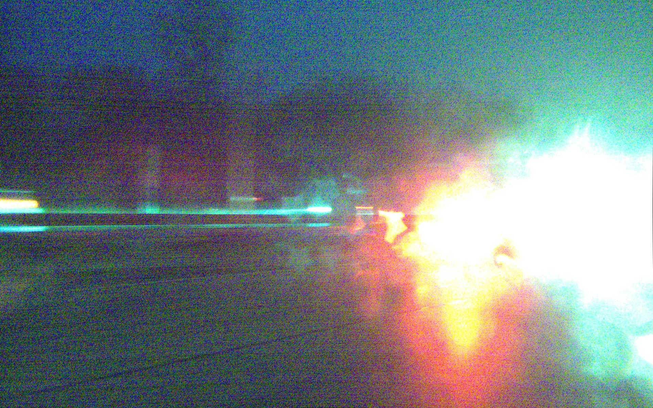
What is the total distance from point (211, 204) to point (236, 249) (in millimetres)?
17010

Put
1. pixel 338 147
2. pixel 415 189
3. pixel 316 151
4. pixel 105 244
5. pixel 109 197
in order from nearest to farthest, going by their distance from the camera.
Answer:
pixel 105 244, pixel 109 197, pixel 316 151, pixel 338 147, pixel 415 189

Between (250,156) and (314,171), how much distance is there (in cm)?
673

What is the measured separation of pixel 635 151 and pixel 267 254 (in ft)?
133

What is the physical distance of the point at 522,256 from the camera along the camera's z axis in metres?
9.36

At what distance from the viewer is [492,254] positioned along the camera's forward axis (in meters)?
7.99

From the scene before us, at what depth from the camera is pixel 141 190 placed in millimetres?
23506

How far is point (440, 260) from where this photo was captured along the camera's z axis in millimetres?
7547

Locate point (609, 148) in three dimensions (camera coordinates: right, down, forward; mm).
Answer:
(28733, -5717, 34260)

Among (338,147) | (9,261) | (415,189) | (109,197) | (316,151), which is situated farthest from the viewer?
(415,189)

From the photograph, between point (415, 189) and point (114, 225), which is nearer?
point (114, 225)

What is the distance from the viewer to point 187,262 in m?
7.75

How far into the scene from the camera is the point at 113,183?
73.3 ft

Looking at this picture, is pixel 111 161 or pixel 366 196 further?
pixel 366 196

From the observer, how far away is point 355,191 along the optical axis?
3402 cm

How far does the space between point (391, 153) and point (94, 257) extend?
34867 mm

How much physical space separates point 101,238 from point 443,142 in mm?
11777

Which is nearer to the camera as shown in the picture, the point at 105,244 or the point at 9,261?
the point at 9,261

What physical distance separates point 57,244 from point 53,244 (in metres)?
0.06

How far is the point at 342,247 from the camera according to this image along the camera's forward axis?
33.2 feet

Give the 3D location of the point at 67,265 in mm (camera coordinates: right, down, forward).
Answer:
(-5275, 1146, 6749)

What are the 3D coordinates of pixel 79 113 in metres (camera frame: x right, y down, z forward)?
(-20.50, -7.36, 27.46)

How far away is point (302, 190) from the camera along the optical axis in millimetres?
32672
